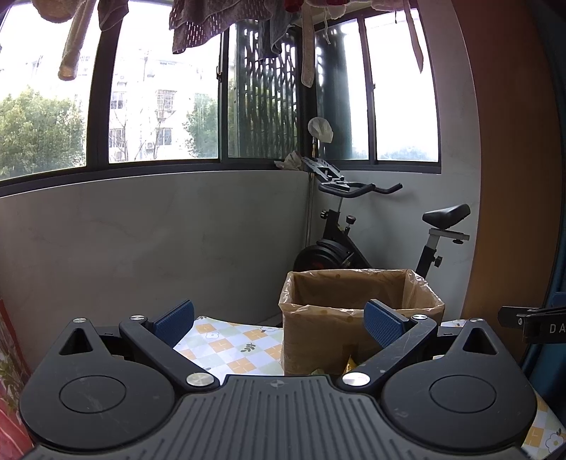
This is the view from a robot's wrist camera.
Tell me the distance from the viewpoint to the spot at (207, 235).
a: 65cm
b: 137cm
Answer: b
How much deeper does the spot at (287, 219) sit in the image than the spot at (464, 149)?
a: 113cm
b: 191cm
c: 67cm
Answer: c
What's the z-distance of the spot at (304, 242) from the camera?
a: 191cm
b: 380cm
Answer: a
i need the depth for the spot at (59, 178)
a: 544cm
b: 297cm
c: 162cm
d: 88cm
Answer: d
Q: distance between the spot at (464, 149) and the spot at (287, 219)?
a: 35cm
b: 120cm
c: 65cm
d: 222cm
Answer: b
What depth does the camera see the spot at (378, 184) at?
a: 151cm
b: 81cm
c: 284cm
d: 43cm
Answer: a
How far does the spot at (249, 98) lie from the point of view of this shot?
a: 170cm
b: 311cm
Answer: a
